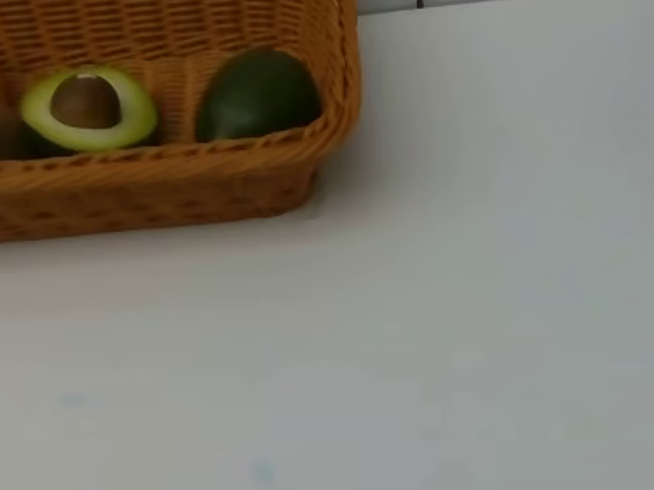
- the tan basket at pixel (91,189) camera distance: 485 millimeters.
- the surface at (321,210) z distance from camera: 535 millimeters.
